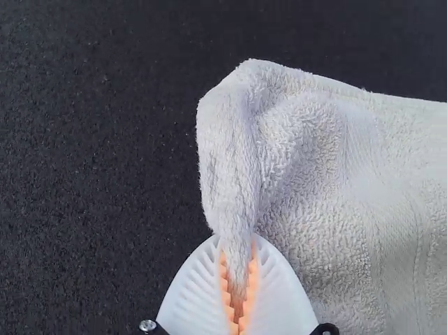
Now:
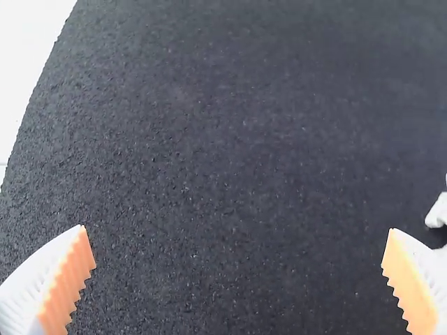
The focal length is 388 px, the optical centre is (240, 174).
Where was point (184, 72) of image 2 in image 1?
[17, 207]
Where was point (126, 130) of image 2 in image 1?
out of view
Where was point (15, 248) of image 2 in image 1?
out of view
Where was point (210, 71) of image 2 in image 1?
[52, 197]
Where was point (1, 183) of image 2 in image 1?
out of view
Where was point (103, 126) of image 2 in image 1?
out of view
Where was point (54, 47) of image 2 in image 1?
out of view
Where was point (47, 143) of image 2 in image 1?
out of view
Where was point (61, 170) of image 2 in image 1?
out of view
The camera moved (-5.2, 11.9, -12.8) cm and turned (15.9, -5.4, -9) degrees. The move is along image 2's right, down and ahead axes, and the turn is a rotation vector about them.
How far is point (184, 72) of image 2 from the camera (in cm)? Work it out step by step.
Match in image 1: (17, 207)
Lens distortion: too large to triangulate
Depth by eye ≈ 28.0 cm
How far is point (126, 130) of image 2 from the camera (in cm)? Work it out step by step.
Match in image 1: out of view, so can't triangulate
Depth by eye ≈ 24.5 cm
